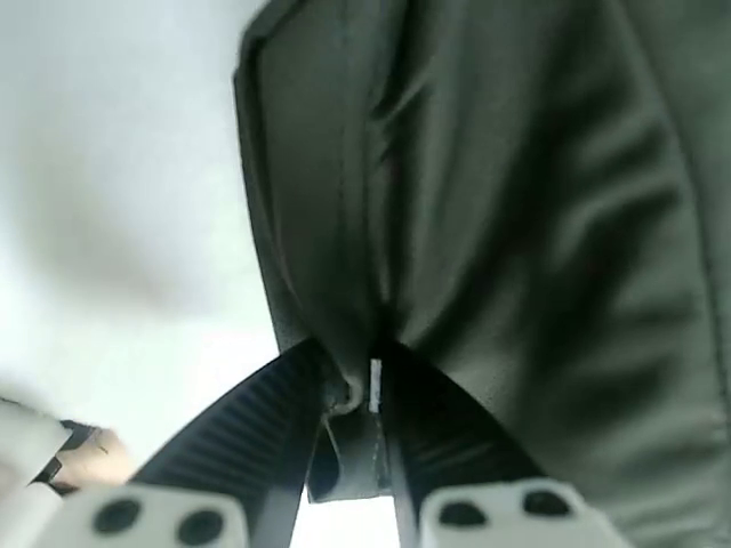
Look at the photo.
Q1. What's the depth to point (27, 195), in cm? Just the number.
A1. 11.5

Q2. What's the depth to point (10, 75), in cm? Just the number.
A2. 10.0

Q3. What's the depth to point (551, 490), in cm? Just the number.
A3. 7.9

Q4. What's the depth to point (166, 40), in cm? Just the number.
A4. 9.9

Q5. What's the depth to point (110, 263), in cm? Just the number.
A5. 12.7

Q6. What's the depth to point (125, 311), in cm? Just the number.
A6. 13.6

